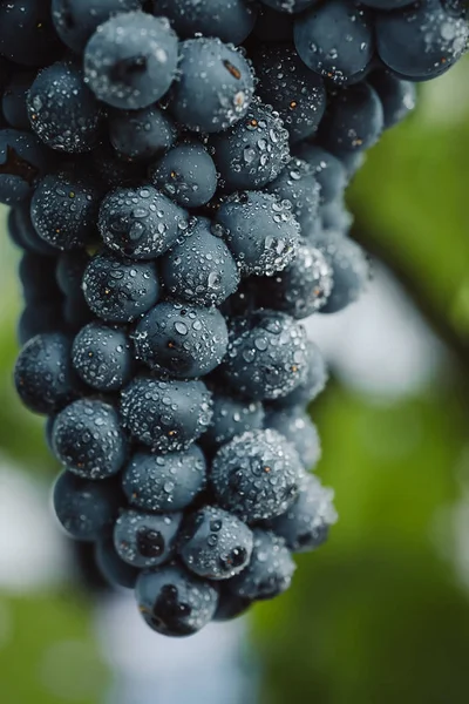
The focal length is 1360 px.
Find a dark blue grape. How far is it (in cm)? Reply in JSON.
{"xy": [290, 89], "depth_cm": 20.8}
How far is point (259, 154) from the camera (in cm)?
20.6
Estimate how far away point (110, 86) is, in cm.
19.3
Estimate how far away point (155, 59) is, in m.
0.192
